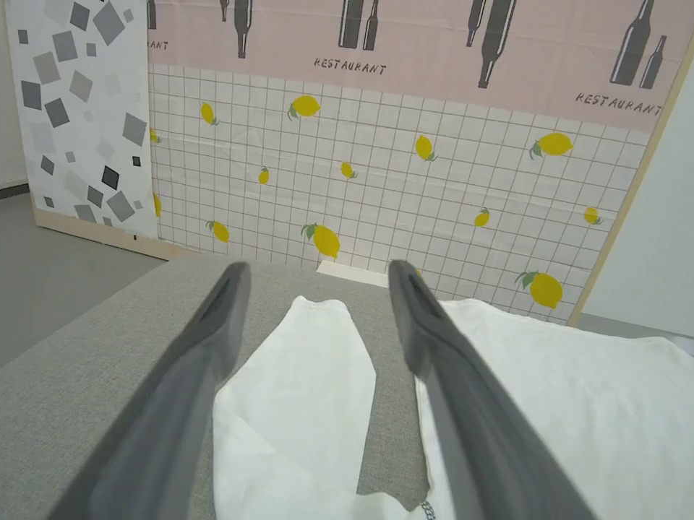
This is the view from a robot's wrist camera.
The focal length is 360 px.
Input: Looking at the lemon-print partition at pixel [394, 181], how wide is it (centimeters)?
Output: The physical width of the lemon-print partition at pixel [394, 181] comes out to 46.9 centimetres.
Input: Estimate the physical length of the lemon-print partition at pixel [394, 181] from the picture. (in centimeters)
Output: In real life, the lemon-print partition at pixel [394, 181] is about 126.9 centimetres long.
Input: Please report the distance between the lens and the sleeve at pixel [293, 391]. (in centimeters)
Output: From the viewpoint of this photo, the sleeve at pixel [293, 391] is 30.0 centimetres away.
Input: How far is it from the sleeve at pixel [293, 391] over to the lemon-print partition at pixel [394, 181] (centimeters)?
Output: The Euclidean distance from the sleeve at pixel [293, 391] to the lemon-print partition at pixel [394, 181] measures 74.3 centimetres.
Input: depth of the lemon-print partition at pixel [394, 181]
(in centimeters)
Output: Measured from the camera, the lemon-print partition at pixel [394, 181] is 93.7 centimetres away.
